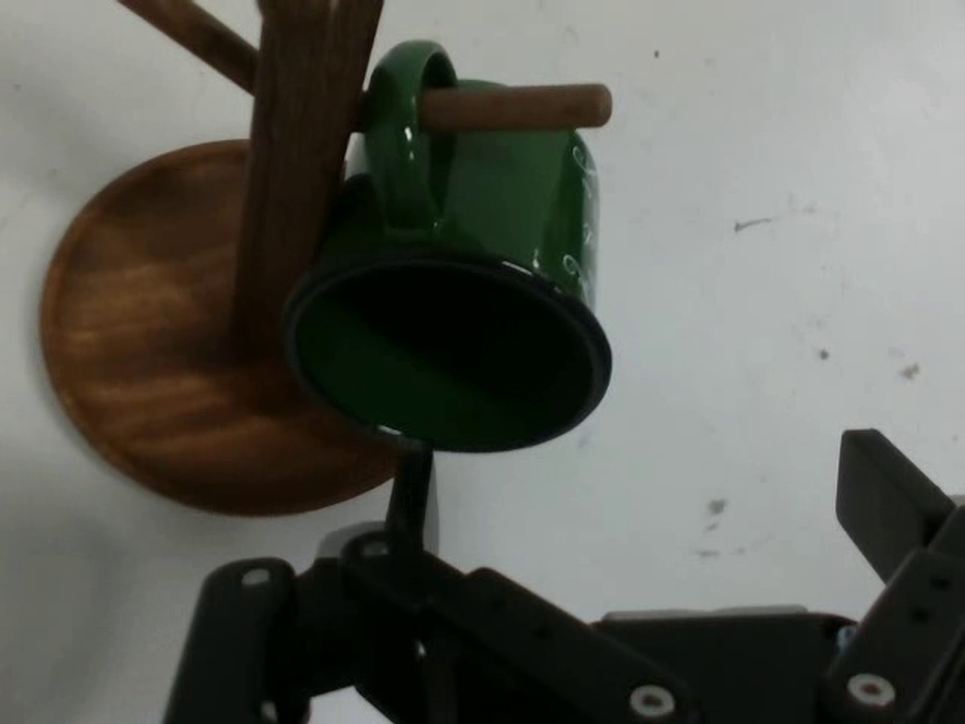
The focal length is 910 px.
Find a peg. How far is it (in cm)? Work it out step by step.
Location: (513, 107)
Endpoints: (419, 109), (611, 106)
Span in the image = √((611 − 419)² + (109 − 106)²) = 192 px
Physical span ≈ 4.6 cm
Depth = focal length × physical span / span in the image = 910 × 4.6 / 192 = 21.8 cm
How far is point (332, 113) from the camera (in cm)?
22.2
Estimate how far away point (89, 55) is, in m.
0.354
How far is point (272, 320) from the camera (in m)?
0.300
